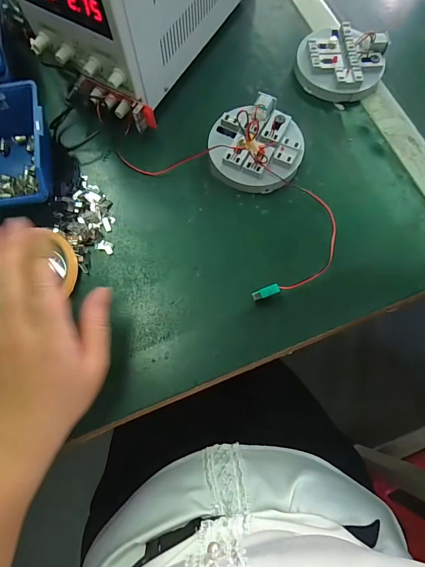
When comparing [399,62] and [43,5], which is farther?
[399,62]

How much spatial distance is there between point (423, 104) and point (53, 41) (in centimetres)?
44.5

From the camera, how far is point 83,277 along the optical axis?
1.109 feet

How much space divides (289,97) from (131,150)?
20.2 centimetres

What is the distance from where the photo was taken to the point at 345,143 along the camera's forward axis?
0.39 meters

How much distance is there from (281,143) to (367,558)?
0.35 m

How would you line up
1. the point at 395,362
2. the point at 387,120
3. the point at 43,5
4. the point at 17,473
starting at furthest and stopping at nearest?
1. the point at 395,362
2. the point at 387,120
3. the point at 43,5
4. the point at 17,473

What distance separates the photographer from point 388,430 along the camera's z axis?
1.06 meters

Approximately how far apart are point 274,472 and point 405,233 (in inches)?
11.26

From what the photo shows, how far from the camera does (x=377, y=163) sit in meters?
0.38

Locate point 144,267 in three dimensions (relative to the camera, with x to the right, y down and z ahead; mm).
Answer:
(-69, -16, 343)

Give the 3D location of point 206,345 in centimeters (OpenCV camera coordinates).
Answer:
(-0.6, 6.0, 32.5)

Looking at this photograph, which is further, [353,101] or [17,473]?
[353,101]

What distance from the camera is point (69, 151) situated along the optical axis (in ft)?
1.25

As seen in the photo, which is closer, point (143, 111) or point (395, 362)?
point (143, 111)

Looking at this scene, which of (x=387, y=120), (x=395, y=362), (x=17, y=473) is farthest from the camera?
(x=395, y=362)

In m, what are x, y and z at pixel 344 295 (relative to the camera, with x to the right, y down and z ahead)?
(0.136, 0.012, 0.344)

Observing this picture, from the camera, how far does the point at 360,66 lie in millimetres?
392

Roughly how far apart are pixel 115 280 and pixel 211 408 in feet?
0.87

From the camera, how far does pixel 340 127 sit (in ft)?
1.29

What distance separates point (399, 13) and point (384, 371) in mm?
947

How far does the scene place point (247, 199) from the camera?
36.6cm

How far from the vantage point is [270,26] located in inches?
17.55
